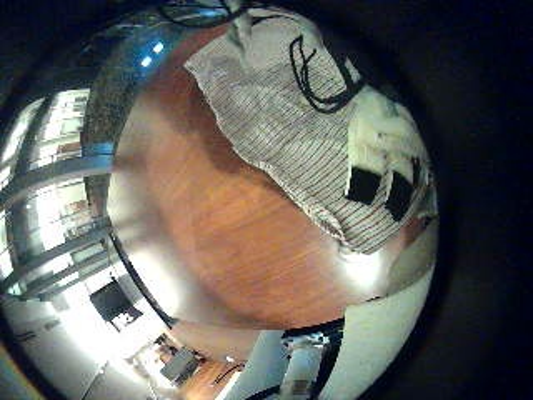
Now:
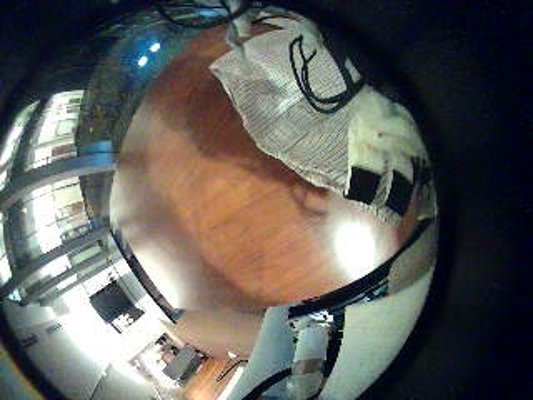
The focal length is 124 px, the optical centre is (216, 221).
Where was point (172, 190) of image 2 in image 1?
[162, 201]
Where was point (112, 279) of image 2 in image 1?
[113, 278]
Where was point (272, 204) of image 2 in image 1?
[270, 226]
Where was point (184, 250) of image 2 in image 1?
[175, 264]
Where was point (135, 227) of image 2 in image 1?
[131, 233]
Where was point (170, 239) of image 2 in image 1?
[162, 250]
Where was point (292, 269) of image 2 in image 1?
[289, 296]
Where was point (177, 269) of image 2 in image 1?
[170, 280]
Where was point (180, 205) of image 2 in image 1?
[171, 218]
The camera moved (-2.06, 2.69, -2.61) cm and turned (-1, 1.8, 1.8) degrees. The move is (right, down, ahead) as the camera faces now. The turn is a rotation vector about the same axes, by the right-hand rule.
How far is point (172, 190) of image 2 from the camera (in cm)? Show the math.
Same point in image 1: (162, 201)
Lens distortion: small
Corrected for the turn = (162, 201) rotated by (1, -1.8, -1.8) degrees = (156, 200)
Shift in x = 156 - 172 = -16 px
Pixels from centre = 156 - 216 = -60 px
Depth = (focal length * move right - pixels from centre * move ahead) / shift = (124 * (-2.06) - (-60) * (-2.61)) / (-16) = (-255.44 - 156.6) / (-16) = -412.04 / (-16) = 25.8 cm
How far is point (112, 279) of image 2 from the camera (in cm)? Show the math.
Same point in image 1: (113, 278)
Lens distortion: too large to triangulate
Depth ~ 329.6 cm
